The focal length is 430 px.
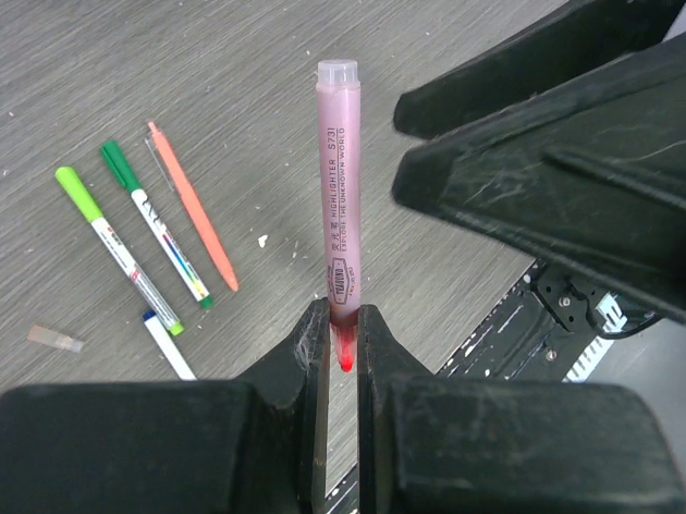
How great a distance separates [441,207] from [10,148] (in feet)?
1.077

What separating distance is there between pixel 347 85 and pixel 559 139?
0.050m

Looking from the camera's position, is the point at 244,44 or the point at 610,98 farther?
the point at 244,44

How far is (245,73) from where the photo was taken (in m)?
0.353

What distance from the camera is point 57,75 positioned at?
12.18 inches

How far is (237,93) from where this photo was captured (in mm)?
349

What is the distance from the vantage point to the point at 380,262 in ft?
1.237

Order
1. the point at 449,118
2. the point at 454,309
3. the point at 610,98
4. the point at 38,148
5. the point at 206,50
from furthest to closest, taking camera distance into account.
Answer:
the point at 454,309 > the point at 206,50 > the point at 38,148 > the point at 449,118 > the point at 610,98

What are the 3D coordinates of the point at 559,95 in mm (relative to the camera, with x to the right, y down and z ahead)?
(46, -34, 89)

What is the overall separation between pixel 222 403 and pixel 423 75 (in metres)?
0.421

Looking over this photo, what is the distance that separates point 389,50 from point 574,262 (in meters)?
0.352

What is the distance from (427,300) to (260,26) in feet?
0.911

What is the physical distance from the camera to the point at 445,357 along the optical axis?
38.9 centimetres

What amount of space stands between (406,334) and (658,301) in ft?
0.942

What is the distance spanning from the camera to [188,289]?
32.6 centimetres

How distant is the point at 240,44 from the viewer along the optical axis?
13.91 inches

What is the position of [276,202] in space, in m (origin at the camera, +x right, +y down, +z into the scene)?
(-0.055, -0.045, 0.352)

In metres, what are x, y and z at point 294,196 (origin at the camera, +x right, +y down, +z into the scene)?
(-0.041, -0.050, 0.358)

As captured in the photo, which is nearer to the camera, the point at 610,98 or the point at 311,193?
the point at 610,98

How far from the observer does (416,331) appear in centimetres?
38.2

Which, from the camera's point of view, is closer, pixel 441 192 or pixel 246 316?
pixel 441 192

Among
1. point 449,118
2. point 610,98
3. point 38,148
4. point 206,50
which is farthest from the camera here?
point 206,50

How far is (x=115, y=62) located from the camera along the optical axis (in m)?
0.322
